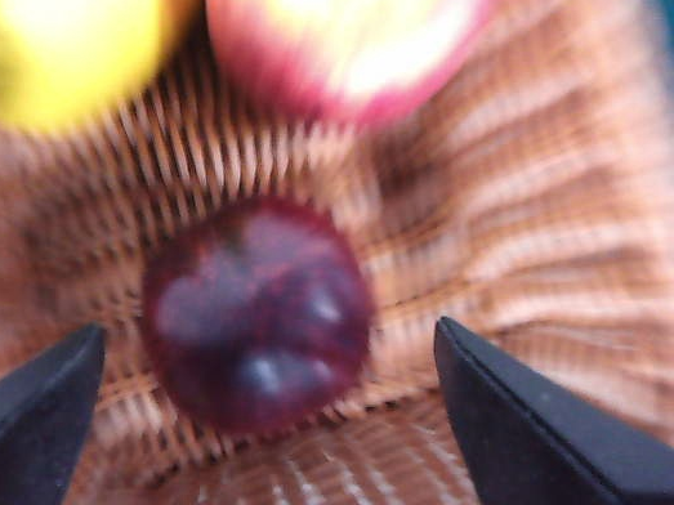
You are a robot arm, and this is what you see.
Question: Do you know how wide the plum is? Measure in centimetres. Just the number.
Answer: 6

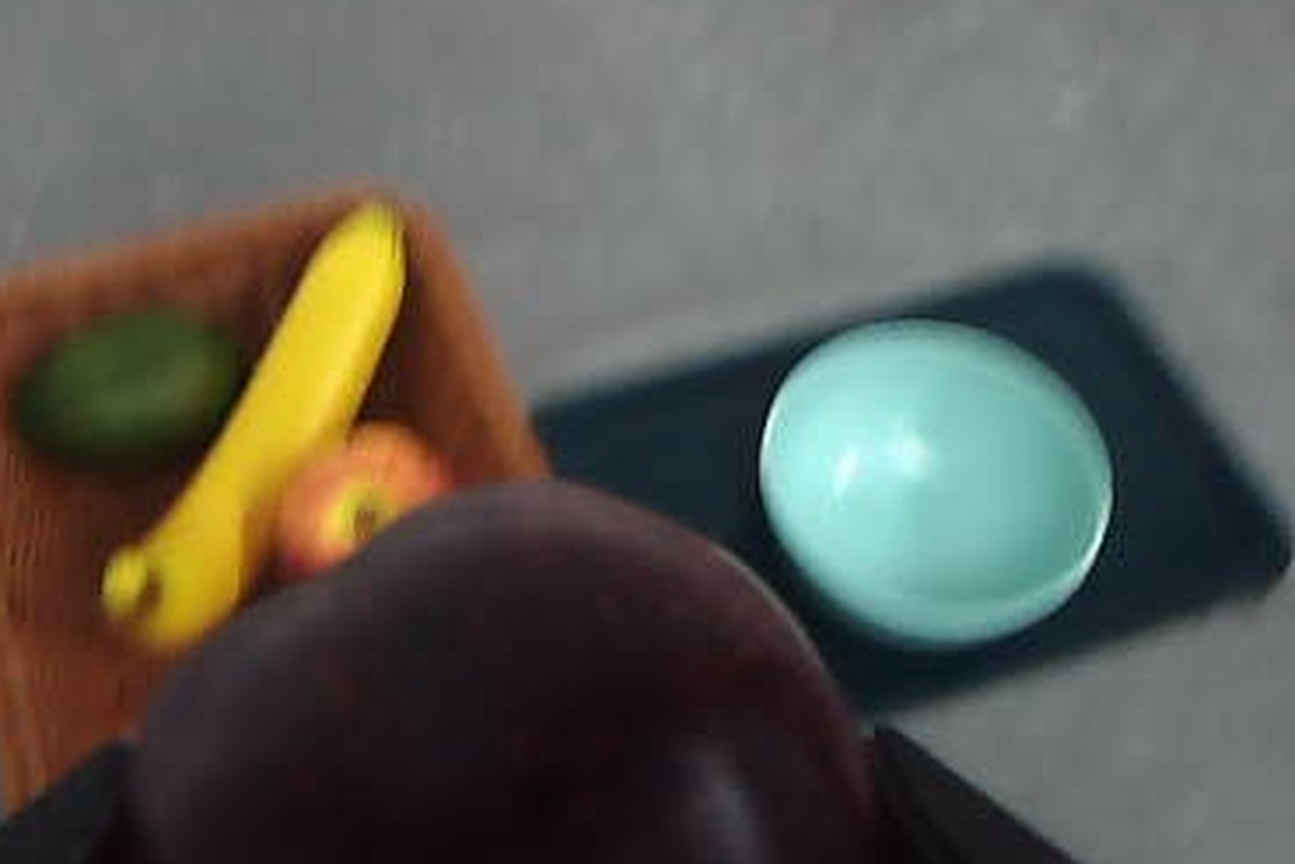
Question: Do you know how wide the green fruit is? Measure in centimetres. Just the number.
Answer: 5

